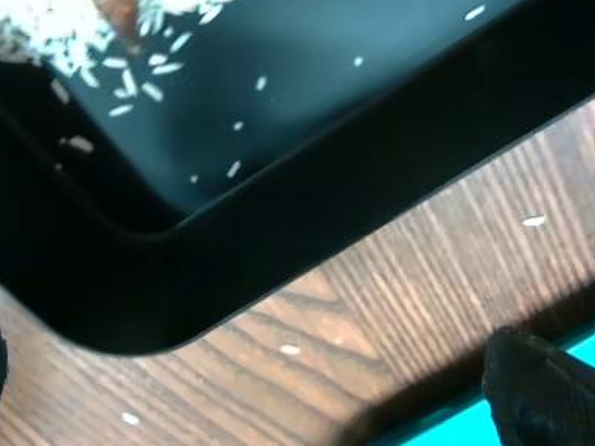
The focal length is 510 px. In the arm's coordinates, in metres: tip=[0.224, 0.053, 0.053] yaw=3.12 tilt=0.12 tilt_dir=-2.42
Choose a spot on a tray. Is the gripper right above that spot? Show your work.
Tray: pixel (137, 252)
Going straight down, the gripper lands at: (231, 248)
Error right in the picture ~ -0.028 m
Error up in the picture ~ -0.013 m
Picture right, in the arm's axes = (cos(yaw), sin(yaw)) = (cos(3.12), sin(3.12)) = (-1.000, 0.022)
Picture up, in the arm's axes = (-sin(yaw), cos(yaw)) = (-0.022, -1.000)
Move = error right * picture right + error up * picture up = -0.028 * (-1.000, 0.022) + (-0.013) * (-0.022, -1.000) = (0.028, 0.012) m
Target = tip + move = (0.224, 0.053) + (0.028, 0.012) = (0.252, 0.065) m
Length of the move = sqrt(0.028**2 + 0.012**2) = 0.030 m
Lined up (within 0.02 m)? 0.030 >= 0.02, so no
